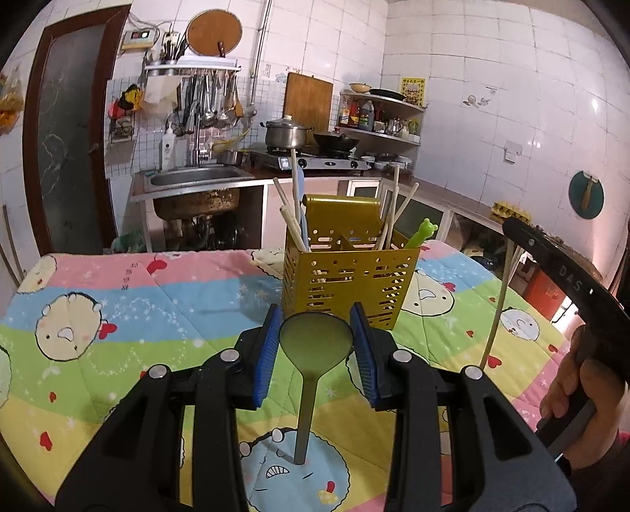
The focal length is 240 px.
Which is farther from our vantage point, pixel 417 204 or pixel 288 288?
pixel 417 204

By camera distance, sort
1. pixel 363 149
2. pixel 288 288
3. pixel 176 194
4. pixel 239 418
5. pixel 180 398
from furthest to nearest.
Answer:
pixel 363 149, pixel 176 194, pixel 288 288, pixel 239 418, pixel 180 398

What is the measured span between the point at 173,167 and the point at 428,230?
1.415 meters

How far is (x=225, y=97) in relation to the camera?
1206mm

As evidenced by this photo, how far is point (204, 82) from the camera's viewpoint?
1.053 metres

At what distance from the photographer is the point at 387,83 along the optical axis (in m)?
1.906

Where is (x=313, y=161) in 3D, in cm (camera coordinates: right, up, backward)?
(-0.6, 50.0, -130.5)

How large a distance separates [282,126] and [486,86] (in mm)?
1656

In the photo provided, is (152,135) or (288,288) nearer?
(288,288)

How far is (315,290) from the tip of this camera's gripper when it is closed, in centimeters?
12.8

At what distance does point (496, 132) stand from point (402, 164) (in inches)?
34.08

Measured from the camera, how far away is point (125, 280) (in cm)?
31.8

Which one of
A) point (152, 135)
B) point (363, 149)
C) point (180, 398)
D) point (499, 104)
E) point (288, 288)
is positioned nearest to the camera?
point (180, 398)

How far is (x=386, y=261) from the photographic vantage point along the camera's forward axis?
0.268 meters

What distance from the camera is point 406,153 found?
1.974 metres

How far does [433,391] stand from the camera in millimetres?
60

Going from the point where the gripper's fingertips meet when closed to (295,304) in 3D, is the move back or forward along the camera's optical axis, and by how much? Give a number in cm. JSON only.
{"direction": "forward", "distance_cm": 13.0}

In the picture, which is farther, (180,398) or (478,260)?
(478,260)

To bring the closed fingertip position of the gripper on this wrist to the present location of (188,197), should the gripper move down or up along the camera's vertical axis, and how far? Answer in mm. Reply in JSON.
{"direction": "up", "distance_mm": 268}

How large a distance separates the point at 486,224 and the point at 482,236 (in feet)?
1.392

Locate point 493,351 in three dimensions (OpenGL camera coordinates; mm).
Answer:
(274, -154, -275)

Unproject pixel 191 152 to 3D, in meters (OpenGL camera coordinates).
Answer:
(-0.736, 0.586, -1.234)

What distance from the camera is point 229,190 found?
107.9 cm

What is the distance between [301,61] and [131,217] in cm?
160.7

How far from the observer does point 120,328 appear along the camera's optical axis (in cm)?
23.7

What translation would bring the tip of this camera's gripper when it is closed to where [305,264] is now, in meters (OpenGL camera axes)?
(-0.009, 0.022, -0.109)

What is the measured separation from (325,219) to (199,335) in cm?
21.8
